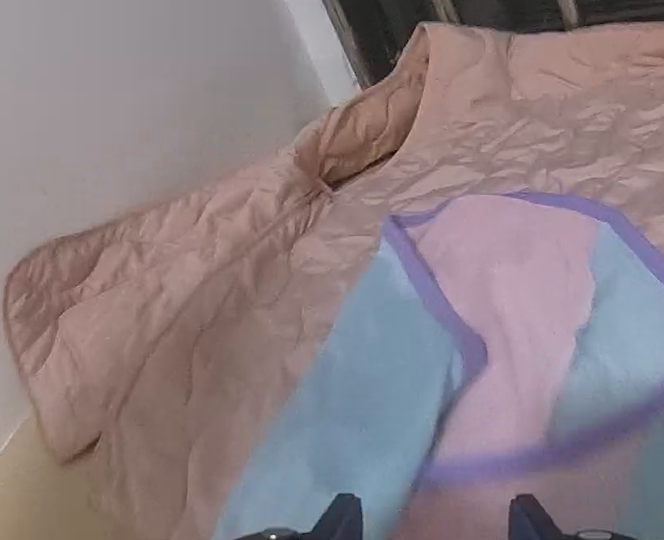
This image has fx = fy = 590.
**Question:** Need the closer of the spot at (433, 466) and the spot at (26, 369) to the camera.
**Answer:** spot at (433, 466)

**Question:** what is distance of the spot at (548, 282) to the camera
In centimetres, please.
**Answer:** 30.0

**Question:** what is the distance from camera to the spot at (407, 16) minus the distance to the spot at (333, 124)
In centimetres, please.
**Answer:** 16.7

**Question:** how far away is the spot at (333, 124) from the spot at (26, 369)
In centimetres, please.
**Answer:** 35.7

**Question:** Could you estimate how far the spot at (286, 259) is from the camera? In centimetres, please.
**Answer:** 45.9

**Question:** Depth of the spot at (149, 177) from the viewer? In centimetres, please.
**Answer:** 63.7

